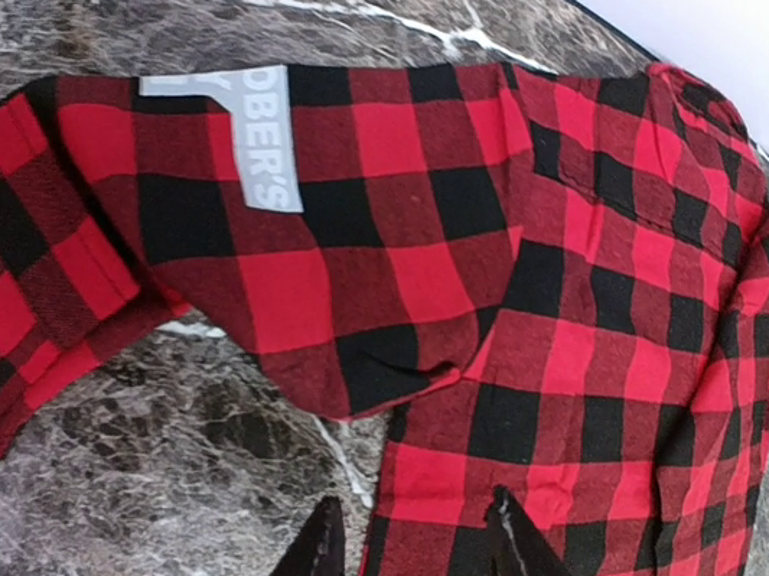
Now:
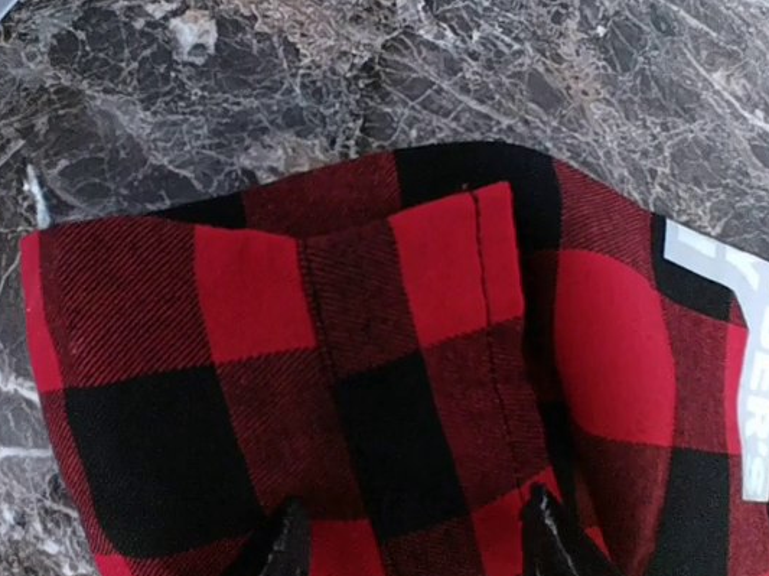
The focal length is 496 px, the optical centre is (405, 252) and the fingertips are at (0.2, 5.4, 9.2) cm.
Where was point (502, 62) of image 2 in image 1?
[41, 44]
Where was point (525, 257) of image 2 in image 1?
[45, 121]
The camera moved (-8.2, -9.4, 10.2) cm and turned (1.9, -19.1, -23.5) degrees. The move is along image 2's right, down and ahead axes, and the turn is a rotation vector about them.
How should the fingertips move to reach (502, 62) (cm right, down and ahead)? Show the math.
Match in image 1: (41, 44)
Lens distortion: too large to triangulate
Depth ≈ 12.2 cm
Right of the camera ≈ 2.5 cm
Down from the camera ≈ -5.0 cm
From the fingertips = (right, down, depth) - fingertips = (2.5, -5.0, 12.2) - (0.2, 5.4, 9.2) = (2.3, -10.4, 3.0) cm
Between the fingers? no
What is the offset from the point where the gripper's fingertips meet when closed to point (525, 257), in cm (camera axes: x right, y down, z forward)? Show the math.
Match in image 1: (45, 121)
Lens distortion: too large to triangulate
Depth ≈ 10.1 cm
Right of the camera = (x - centre x) · depth / focal length = (525 - 405) · 10.1 / 496 = 2.4 cm
Down from the camera = (y - centre y) · depth / focal length = (257 - 252) · 10.1 / 496 = 0.1 cm
From the fingertips = (right, down, depth) - fingertips = (2.4, 0.1, 10.1) - (0.2, 5.4, 9.2) = (2.2, -5.3, 0.9) cm
Between the fingers? no
